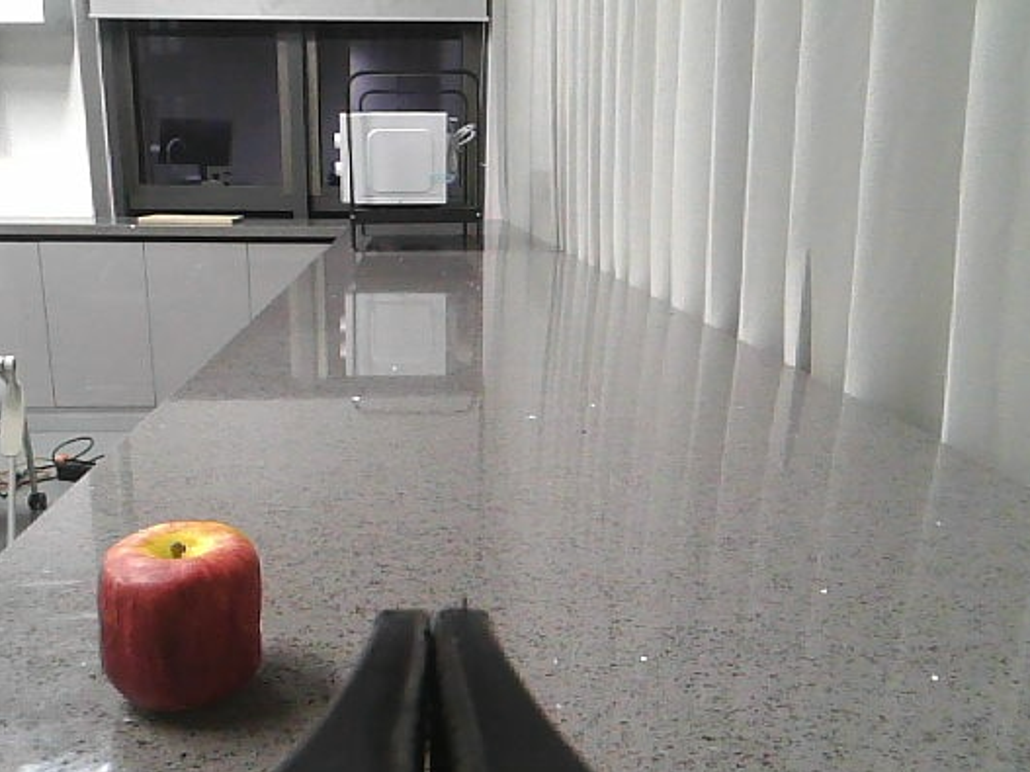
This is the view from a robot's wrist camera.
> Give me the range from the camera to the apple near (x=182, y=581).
It's about 0.372 meters away.
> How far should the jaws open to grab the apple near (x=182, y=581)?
Looks like 0.060 meters.
